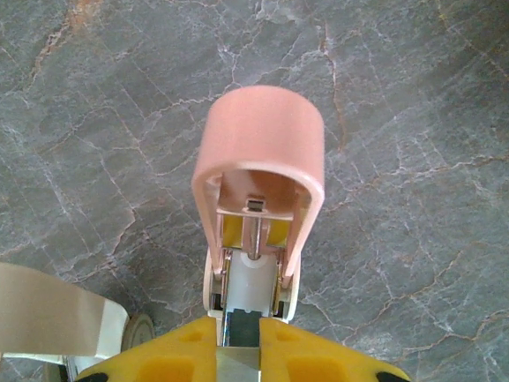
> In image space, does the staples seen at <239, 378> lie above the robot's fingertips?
No.
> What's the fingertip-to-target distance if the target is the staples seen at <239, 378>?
Roughly 0.012 metres.
